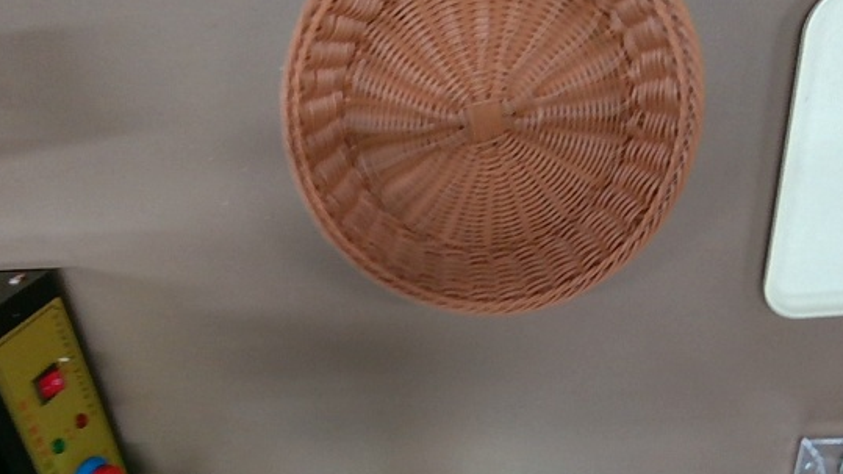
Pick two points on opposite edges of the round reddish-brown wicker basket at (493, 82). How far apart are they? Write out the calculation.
True size ≈ 28.6 cm
Edges: (283, 111), (701, 111)
Apparent size = 701 − 283 = 418 px
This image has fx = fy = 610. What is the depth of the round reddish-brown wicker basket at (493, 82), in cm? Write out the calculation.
Distance = focal length × true size / apparent size = 610 × 28.6 / 418 = 41.7 cm
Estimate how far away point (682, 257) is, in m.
0.519
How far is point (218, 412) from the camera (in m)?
0.618
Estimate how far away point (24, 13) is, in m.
0.456
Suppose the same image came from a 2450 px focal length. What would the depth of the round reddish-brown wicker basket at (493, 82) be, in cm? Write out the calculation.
Distance = focal length × true size / apparent size = 2450 × 28.6 / 418 = 167.6 cm
